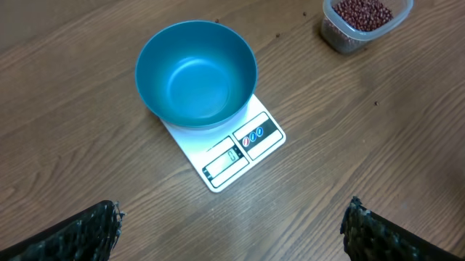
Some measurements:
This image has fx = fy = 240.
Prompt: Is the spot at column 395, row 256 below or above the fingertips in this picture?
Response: below

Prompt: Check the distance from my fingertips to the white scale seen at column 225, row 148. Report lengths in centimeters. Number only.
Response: 28.0

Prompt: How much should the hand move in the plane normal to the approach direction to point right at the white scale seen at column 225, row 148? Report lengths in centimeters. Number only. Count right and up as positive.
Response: -1.2, -11.8

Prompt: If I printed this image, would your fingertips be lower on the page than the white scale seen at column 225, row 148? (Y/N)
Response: Y

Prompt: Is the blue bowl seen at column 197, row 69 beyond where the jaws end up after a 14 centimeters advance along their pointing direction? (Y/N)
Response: Y

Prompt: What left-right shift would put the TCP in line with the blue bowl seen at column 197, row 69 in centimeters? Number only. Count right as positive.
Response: -5.9

